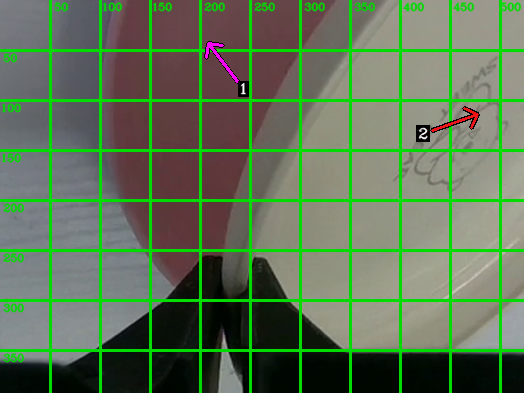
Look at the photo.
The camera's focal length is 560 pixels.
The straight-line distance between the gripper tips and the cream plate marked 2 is 91 millimetres.
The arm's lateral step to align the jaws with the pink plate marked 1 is 10 millimetres left.
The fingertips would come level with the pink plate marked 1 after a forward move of 84 millimetres.
